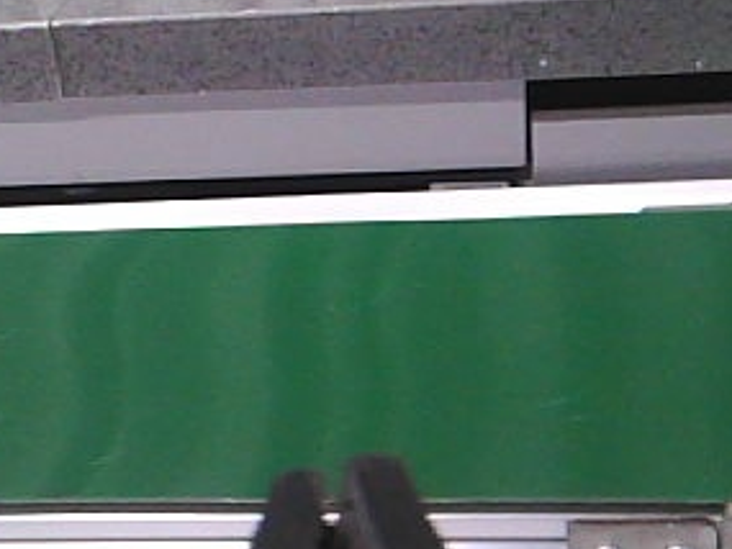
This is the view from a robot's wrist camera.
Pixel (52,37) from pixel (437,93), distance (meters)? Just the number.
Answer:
0.19
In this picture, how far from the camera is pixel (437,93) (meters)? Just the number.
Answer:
0.60
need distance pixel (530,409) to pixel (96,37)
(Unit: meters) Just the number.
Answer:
0.34
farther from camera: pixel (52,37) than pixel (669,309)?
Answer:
yes
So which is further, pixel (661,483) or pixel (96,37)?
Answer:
pixel (96,37)
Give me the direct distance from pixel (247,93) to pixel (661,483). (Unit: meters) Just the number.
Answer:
0.36
